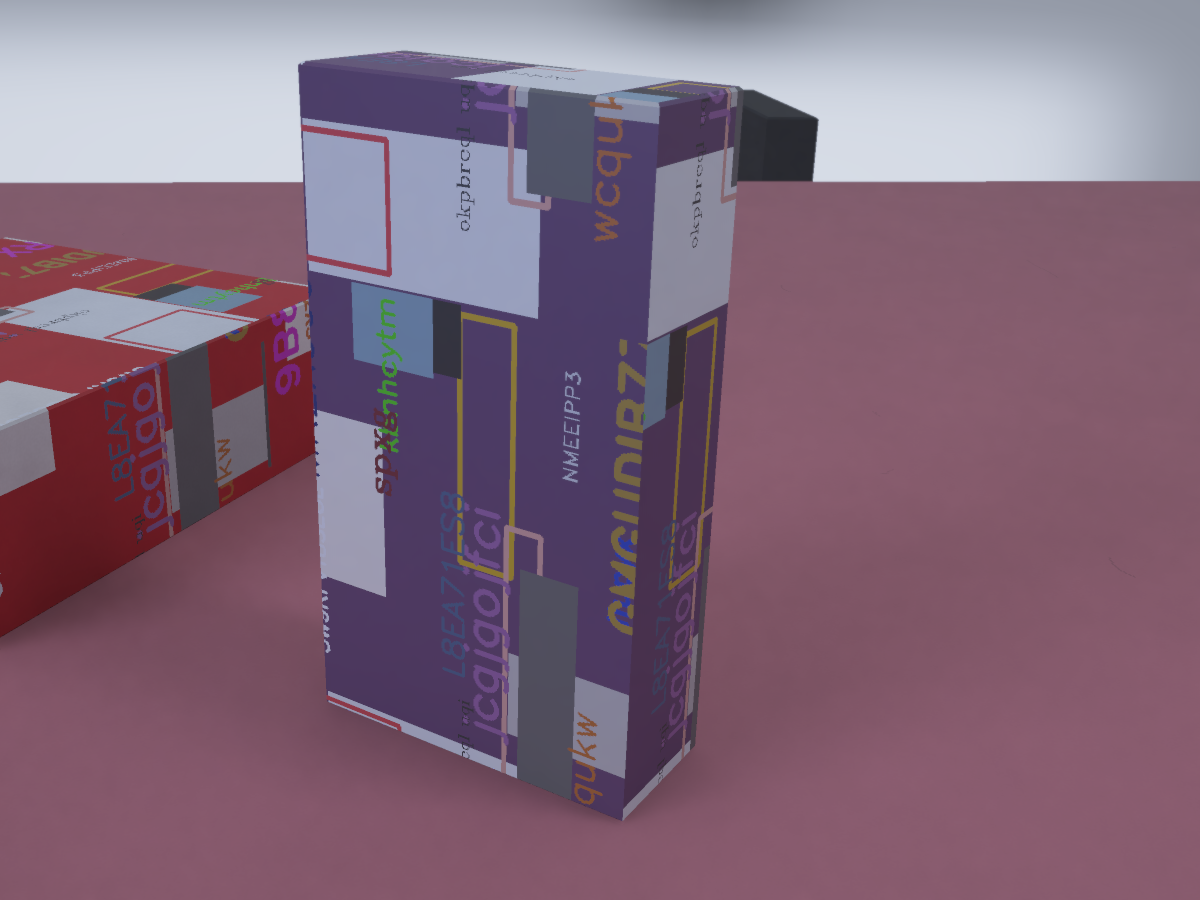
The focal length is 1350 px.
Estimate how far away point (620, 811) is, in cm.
32.3
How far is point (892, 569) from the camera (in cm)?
45.6
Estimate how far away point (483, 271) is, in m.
0.295
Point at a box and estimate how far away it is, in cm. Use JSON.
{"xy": [518, 404], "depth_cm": 30.2}
